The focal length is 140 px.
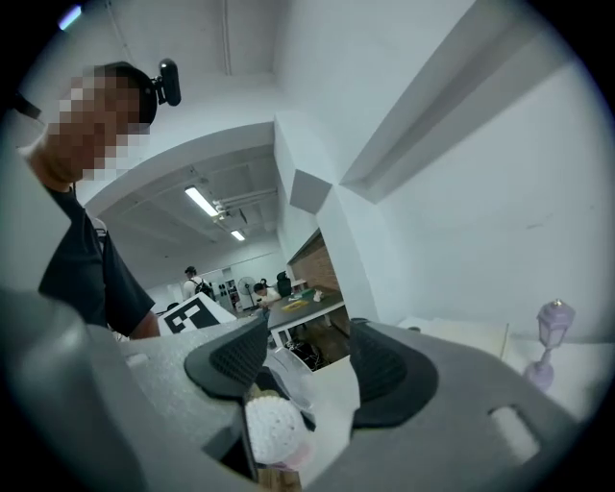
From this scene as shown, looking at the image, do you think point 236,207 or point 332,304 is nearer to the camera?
point 332,304

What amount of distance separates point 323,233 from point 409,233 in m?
0.589

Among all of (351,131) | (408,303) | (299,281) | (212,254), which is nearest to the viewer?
(351,131)

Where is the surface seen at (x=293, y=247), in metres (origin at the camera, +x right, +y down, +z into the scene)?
(-0.292, 0.061, 3.004)

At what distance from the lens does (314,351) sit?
1728 mm

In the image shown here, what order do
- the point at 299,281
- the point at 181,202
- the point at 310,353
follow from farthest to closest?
the point at 299,281
the point at 181,202
the point at 310,353

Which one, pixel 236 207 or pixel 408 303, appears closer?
pixel 408 303

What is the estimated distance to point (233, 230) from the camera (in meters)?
4.475

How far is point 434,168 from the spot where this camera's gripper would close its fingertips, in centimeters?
60.7

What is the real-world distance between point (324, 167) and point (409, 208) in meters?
0.466

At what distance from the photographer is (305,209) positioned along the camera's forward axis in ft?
3.512

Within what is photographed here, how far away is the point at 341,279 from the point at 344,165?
686 mm

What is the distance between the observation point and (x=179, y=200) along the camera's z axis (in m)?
2.496

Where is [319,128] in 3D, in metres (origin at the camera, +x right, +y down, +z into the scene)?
(0.067, -0.650, 0.682)

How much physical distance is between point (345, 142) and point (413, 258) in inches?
23.41

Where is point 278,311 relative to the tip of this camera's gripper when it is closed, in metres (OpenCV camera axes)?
(-0.330, 0.721, 1.458)

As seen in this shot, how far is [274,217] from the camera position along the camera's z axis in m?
5.041

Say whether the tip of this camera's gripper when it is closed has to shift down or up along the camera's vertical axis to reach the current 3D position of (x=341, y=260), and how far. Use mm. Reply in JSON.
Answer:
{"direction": "down", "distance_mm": 47}

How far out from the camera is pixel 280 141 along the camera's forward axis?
84.4 cm

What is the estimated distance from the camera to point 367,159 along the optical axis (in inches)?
21.59

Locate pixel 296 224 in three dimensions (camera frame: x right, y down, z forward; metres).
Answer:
(-0.166, -0.302, 2.152)

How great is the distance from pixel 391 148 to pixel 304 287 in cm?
360.8

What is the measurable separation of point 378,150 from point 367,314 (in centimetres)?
79.7

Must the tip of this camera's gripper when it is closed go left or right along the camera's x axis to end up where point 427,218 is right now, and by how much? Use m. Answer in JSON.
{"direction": "right", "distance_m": 0.471}

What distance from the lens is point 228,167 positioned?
2.320 m

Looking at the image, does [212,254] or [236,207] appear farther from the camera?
[212,254]

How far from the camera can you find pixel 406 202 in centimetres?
53.4
